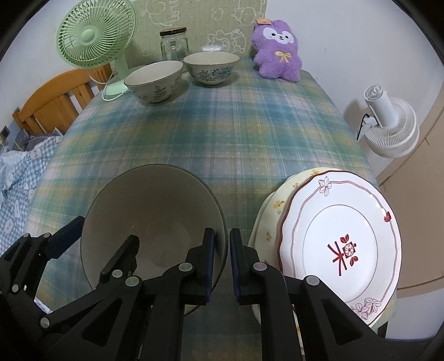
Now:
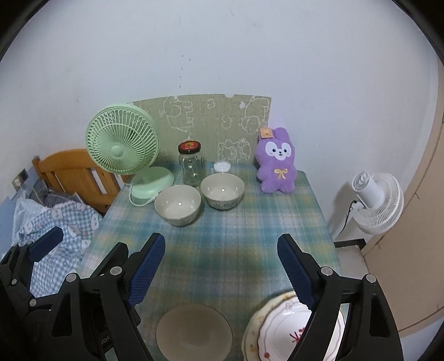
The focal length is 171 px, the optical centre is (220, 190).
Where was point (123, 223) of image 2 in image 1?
[91, 119]
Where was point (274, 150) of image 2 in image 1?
[273, 34]
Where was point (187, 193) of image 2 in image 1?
[166, 65]
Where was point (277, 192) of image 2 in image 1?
[280, 79]
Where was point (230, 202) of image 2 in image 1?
[221, 68]
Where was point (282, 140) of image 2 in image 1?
[282, 29]
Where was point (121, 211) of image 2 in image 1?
[91, 110]
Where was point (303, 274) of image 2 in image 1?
on the gripper
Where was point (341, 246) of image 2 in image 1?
hidden
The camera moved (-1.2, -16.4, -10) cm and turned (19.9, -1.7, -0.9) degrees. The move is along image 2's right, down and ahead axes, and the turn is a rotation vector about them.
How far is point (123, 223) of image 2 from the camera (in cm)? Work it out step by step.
In image 1: (91, 119)
Lens distortion: too large to triangulate
Depth by eye ~ 45.6 cm
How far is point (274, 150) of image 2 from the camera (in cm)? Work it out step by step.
In image 1: (273, 34)
Lens distortion: too large to triangulate
Depth by eye ~ 52.1 cm
